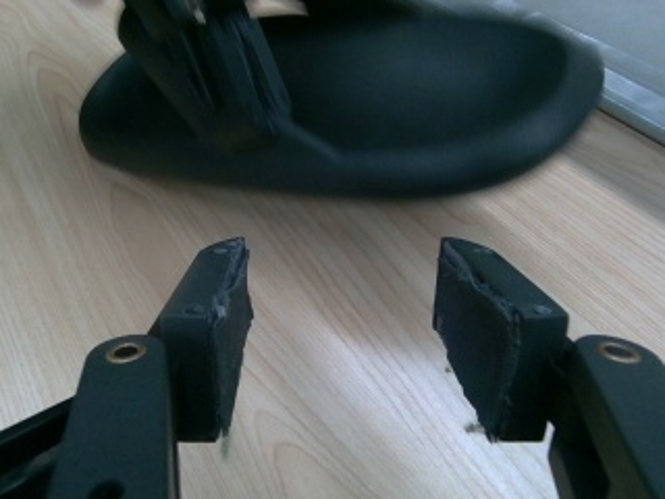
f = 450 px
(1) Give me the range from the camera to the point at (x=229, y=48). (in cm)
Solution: About 13.9 centimetres.
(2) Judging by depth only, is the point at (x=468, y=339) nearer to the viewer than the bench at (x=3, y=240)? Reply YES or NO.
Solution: YES
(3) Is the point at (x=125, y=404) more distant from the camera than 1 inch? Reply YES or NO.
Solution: YES
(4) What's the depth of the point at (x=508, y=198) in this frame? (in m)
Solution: It's roughly 0.229 metres from the lens.
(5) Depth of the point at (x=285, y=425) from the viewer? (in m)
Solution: The camera is 0.180 metres from the point at (x=285, y=425).
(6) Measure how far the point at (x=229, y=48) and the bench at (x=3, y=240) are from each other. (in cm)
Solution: I'd say 19.2 centimetres.
